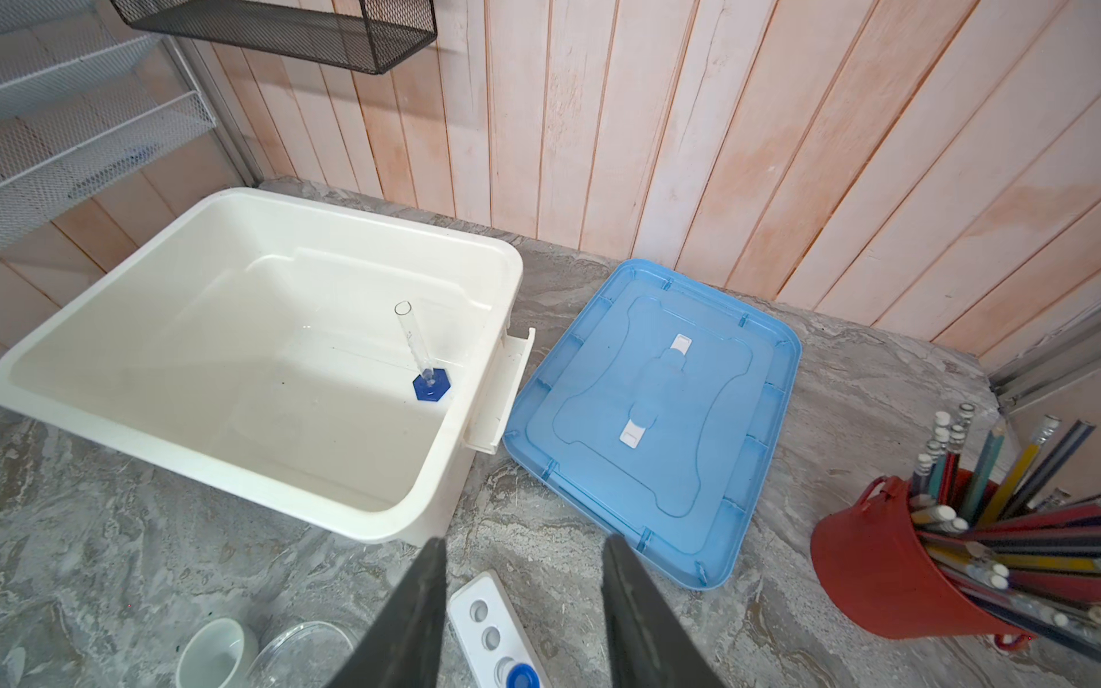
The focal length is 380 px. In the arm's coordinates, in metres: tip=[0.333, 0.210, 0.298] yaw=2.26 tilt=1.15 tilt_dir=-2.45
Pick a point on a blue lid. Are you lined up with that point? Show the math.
Blue lid: pixel (651, 405)
Spot straight below the gripper: (524, 634)
Error right in the picture ≈ 0.144 m
Error up in the picture ≈ 0.196 m
Picture right, in the arm's axes = (cos(yaw), sin(yaw)) = (cos(2.26), sin(2.26)) = (-0.636, 0.772)
Picture up, in the arm's axes = (-sin(yaw), cos(yaw)) = (-0.772, -0.636)
Move = error right × picture right + error up × picture up = 0.144 × (-0.636, 0.772) + 0.196 × (-0.772, -0.636) = (-0.243, -0.013) m
Goal = tip + move = (0.333, 0.210) + (-0.243, -0.013) = (0.090, 0.197) m
Distance to move = √((-0.243)² + (-0.013)²) = 0.243 m
Lined up (within 0.02 m)? 0.243 ≥ 0.02, so no
